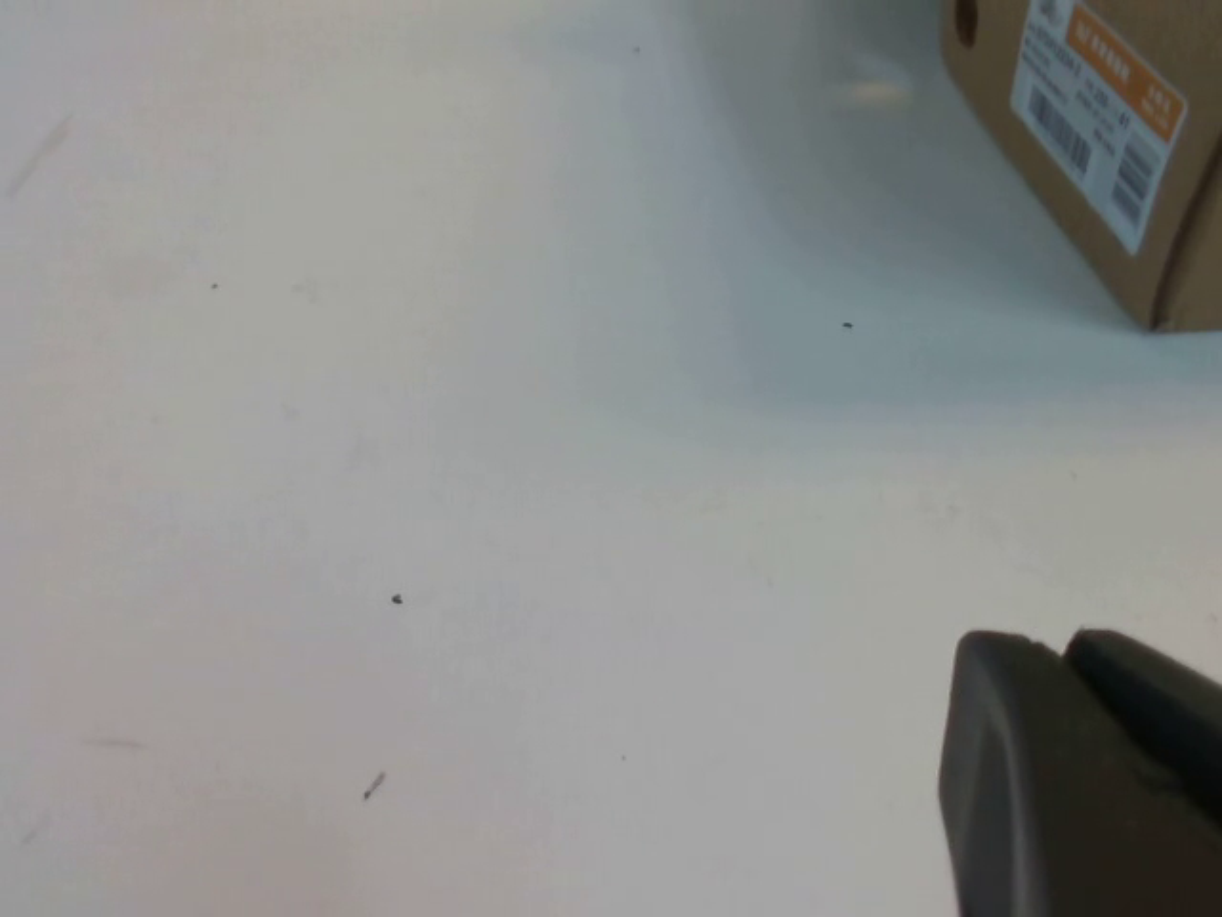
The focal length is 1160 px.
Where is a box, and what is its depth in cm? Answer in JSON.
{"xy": [1096, 94], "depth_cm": 36.6}
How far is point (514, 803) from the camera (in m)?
0.239
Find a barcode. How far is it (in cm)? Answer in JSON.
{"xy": [1138, 163], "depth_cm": 34.4}
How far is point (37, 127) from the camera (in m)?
0.463
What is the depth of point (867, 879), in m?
0.226
